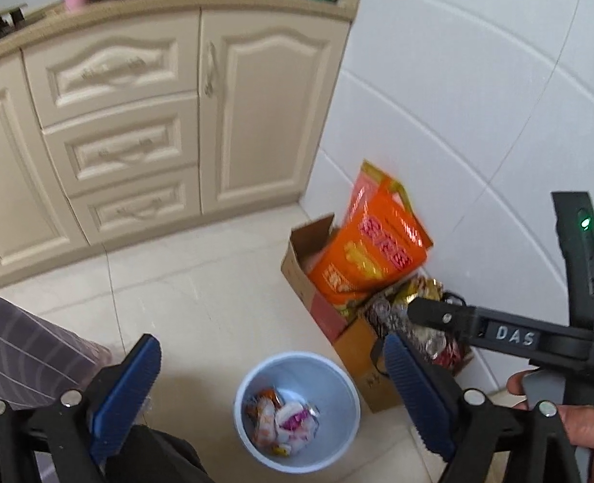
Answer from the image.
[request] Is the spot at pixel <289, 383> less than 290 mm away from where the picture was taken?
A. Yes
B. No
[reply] B
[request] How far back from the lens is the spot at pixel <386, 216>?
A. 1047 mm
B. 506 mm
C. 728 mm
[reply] C
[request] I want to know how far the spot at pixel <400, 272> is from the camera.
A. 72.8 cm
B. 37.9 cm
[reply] A
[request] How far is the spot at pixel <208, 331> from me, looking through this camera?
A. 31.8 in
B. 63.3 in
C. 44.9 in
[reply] A
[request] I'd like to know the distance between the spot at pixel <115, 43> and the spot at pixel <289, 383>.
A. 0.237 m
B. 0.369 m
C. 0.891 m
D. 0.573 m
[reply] C
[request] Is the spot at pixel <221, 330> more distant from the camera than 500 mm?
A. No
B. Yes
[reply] B
